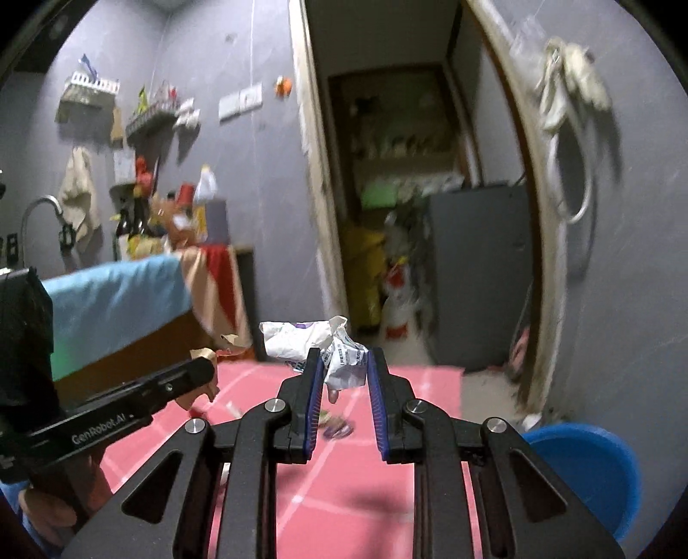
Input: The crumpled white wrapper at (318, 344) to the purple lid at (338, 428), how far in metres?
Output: I'd say 0.229 meters.
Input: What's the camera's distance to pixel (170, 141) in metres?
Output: 0.768 meters from the camera.
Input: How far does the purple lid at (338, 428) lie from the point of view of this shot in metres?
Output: Approximately 0.297 meters.
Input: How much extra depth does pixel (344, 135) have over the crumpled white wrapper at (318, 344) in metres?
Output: 1.684 meters, approximately.
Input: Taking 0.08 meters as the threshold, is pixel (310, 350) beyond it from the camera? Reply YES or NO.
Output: YES.
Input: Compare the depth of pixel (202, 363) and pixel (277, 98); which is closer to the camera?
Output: The closer one is pixel (202, 363).
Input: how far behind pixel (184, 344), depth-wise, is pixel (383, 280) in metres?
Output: About 1.201 meters further away.
